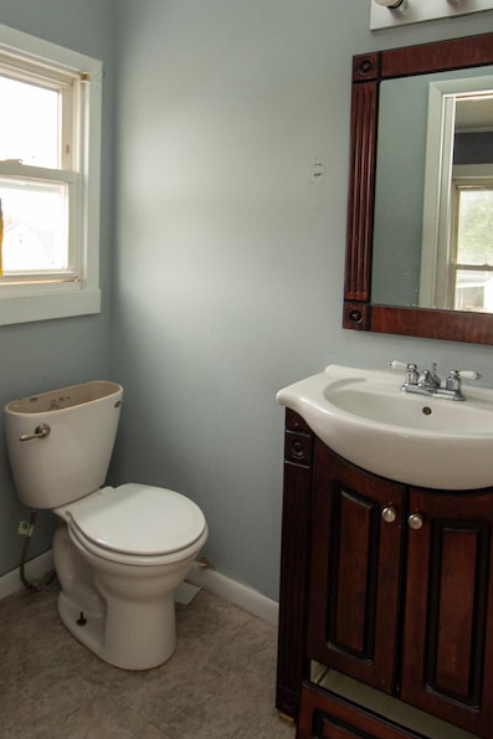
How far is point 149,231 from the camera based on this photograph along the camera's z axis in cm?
212

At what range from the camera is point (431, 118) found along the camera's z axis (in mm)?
1483

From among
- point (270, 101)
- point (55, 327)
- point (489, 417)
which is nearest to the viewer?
point (489, 417)

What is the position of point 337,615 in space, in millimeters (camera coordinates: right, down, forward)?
(227, 603, 1508)

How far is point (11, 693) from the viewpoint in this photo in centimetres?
173

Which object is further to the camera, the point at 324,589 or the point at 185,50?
the point at 185,50

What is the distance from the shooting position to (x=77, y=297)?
2130mm

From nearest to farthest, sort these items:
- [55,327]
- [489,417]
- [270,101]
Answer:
1. [489,417]
2. [270,101]
3. [55,327]

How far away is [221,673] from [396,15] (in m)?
2.02

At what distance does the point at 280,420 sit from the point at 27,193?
49.2 inches

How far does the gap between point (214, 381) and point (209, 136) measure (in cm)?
90

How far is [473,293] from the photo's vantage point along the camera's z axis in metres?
1.51

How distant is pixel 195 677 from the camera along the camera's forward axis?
182 centimetres

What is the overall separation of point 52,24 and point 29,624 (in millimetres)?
2114

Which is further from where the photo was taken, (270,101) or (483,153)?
(270,101)

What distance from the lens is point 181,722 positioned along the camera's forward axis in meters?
1.66

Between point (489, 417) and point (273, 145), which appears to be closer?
point (489, 417)

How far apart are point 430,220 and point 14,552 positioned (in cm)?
184

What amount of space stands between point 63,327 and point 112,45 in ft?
3.82

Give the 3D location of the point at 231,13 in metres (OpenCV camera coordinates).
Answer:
(-0.05, -1.24, 1.75)

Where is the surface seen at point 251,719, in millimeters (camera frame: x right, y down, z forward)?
(11, 940, 1682)

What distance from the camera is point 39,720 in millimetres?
1642

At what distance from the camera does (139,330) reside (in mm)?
2237
